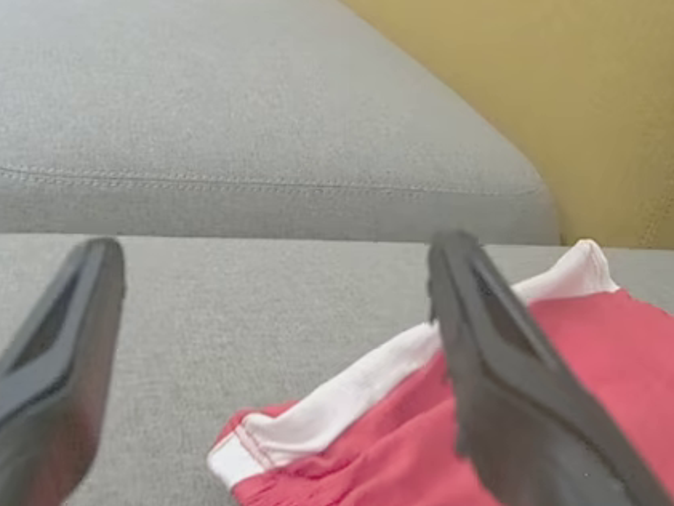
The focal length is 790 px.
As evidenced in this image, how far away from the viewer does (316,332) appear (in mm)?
372

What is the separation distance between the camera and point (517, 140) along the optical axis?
852 mm

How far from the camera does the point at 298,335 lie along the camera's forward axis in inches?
14.43

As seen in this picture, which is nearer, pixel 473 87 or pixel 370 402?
pixel 370 402

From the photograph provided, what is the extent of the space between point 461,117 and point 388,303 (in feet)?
1.46

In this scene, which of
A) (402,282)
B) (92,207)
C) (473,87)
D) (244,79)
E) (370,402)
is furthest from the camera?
(473,87)

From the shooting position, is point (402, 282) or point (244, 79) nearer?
point (402, 282)

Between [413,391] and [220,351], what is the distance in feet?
0.36

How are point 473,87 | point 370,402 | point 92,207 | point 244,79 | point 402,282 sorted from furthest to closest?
1. point 473,87
2. point 244,79
3. point 92,207
4. point 402,282
5. point 370,402

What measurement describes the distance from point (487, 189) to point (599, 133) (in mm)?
132

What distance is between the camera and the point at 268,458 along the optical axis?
239mm

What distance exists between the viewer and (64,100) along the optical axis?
0.61 metres

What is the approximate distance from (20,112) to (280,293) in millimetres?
313

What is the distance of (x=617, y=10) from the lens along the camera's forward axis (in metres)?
0.72

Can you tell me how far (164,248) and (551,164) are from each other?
19.30 inches

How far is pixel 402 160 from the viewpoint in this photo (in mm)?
674

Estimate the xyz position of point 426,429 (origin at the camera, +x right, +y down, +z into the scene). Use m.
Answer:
(0.027, 0.053, 0.245)

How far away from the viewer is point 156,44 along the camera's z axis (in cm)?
73.5

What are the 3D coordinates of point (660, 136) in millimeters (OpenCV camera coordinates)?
(277, -101, 691)

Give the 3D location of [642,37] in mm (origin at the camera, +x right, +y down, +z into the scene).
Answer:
(268, -190, 698)

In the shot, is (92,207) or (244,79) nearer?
(92,207)

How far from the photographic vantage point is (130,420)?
0.29 meters

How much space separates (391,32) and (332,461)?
987mm
